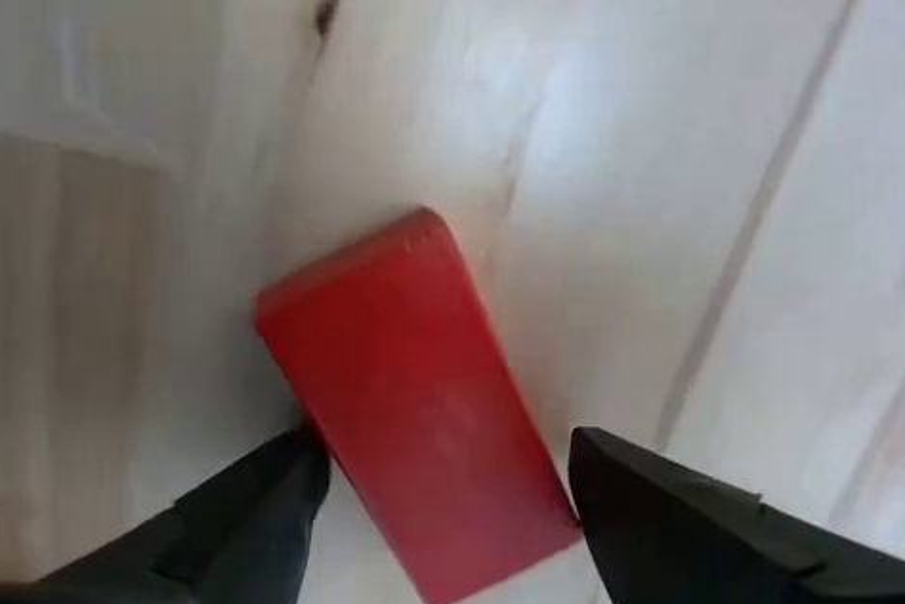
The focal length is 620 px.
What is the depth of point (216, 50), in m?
0.084
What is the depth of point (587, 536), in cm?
10.1
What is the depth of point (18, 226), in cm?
8.8
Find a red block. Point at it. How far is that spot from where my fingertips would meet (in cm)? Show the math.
Where the fingertips would meet: at (454, 453), depth ≈ 10.9 cm
Red block: at (375, 327), depth ≈ 8.9 cm
Ahead = object depth - fingertip depth = 8.9 - 10.9 = -2.0 cm
Right of the fingertips ≈ -1.3 cm
Down from the fingertips ≈ -2.1 cm
Distance = sqrt(ahead^2 + right^2 + down^2) = sqrt((-2.0)^2 + (-1.3)^2 + (-2.1)^2) = 3.2 cm
